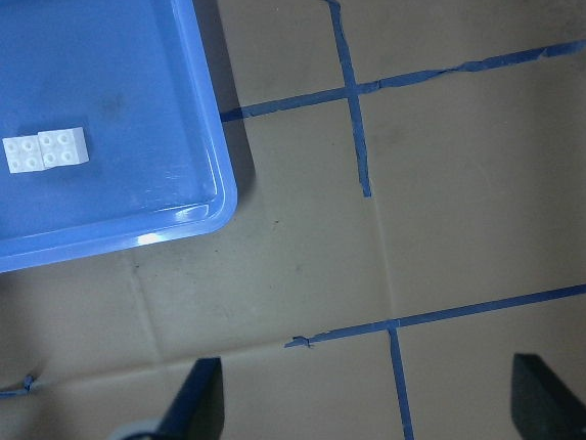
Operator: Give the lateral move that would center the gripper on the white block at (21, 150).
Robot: Roughly 28.9 cm left for the white block at (21, 150).
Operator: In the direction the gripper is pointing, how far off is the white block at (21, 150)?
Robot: I'd say 27.5 cm.
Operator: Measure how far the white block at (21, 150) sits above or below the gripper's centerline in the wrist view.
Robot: 6.7 cm up in the wrist view.
